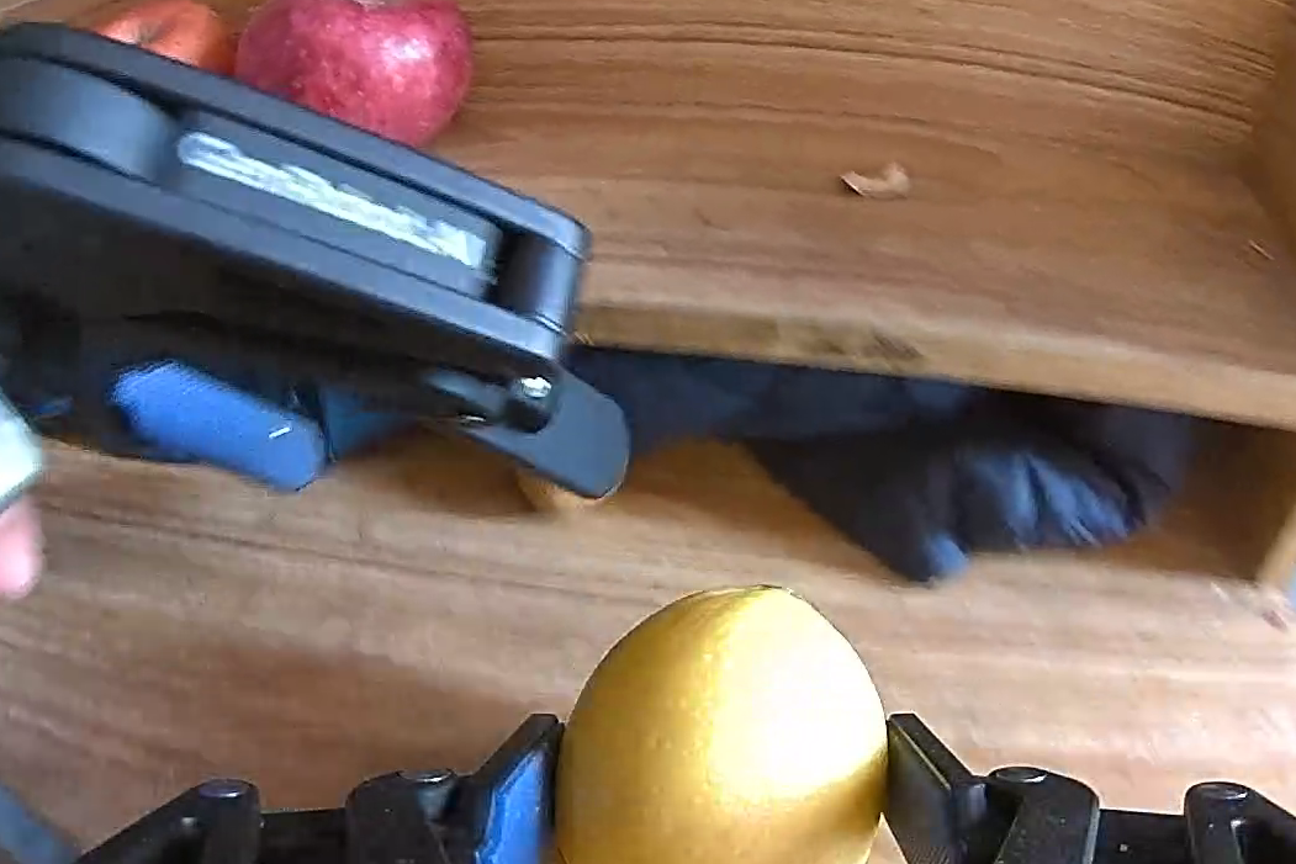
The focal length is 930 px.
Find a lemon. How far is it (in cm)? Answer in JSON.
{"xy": [723, 745], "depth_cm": 11.6}
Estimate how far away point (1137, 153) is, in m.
0.239
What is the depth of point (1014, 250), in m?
0.204
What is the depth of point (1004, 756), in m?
0.190
